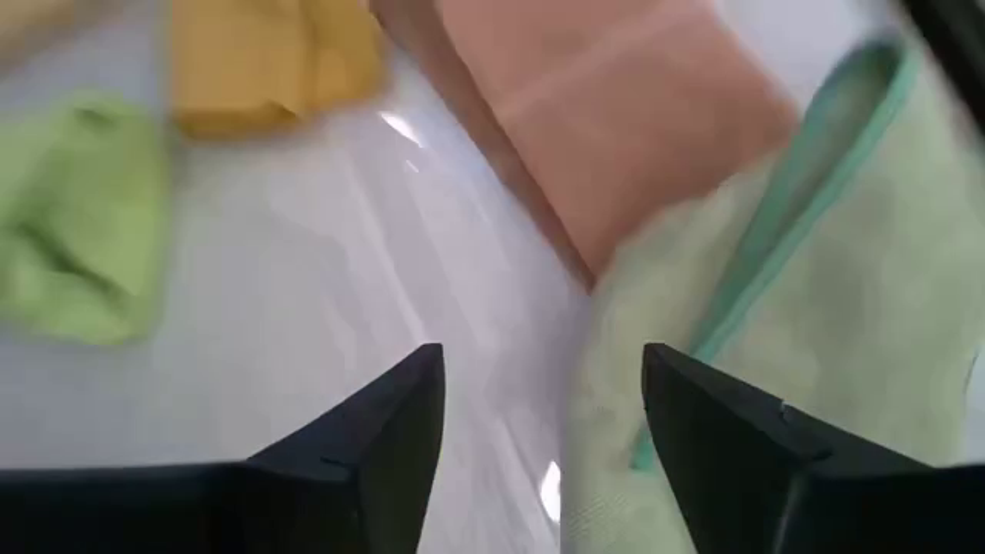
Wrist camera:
the yellow towel at x=274, y=59 lateral side vs the fingertips = Left.
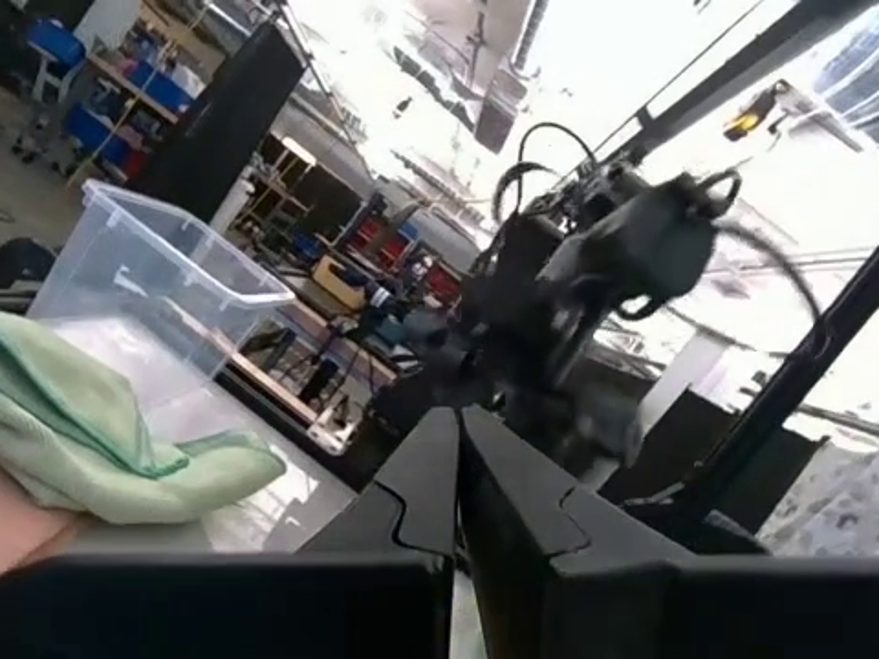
the pale green microfiber towel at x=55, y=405 lateral side vs the fingertips = Left.
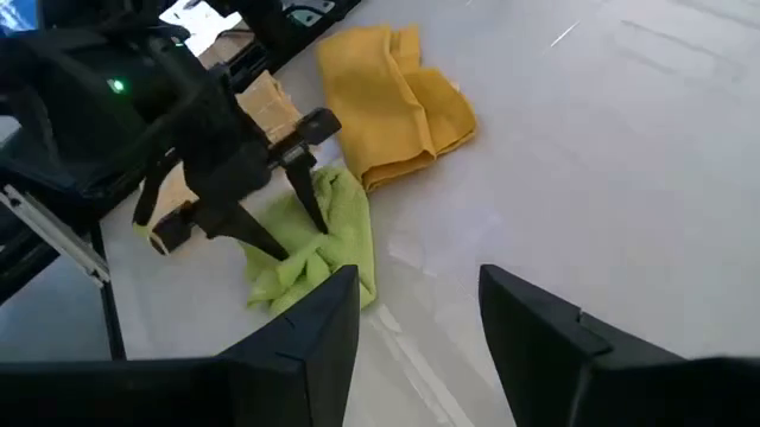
the green towel at x=286, y=279 lateral side vs the fingertips = Left.
